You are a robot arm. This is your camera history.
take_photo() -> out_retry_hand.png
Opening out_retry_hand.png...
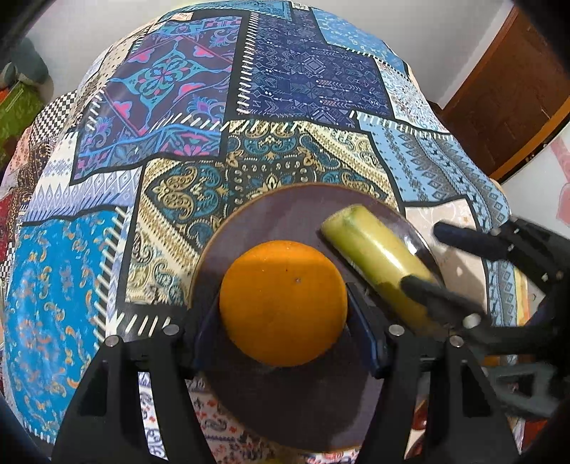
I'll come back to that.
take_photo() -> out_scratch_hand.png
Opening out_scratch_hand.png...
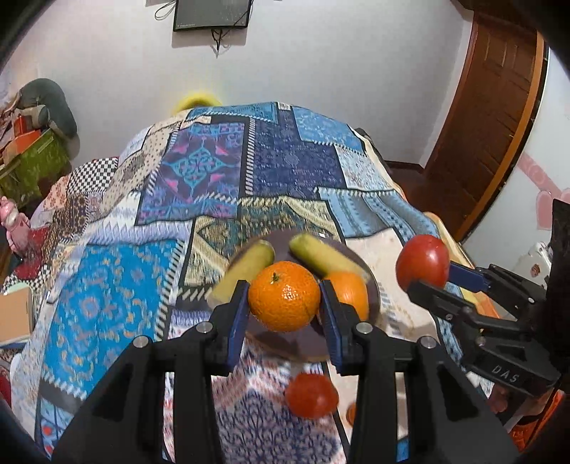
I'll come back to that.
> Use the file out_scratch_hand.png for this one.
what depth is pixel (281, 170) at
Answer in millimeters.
438 millimetres
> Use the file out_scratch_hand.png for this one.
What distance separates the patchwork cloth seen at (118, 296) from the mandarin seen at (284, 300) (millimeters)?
253 millimetres
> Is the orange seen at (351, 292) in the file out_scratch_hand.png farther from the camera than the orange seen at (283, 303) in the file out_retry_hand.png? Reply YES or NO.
YES
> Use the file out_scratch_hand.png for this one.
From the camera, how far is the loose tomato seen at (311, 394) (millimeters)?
144 millimetres
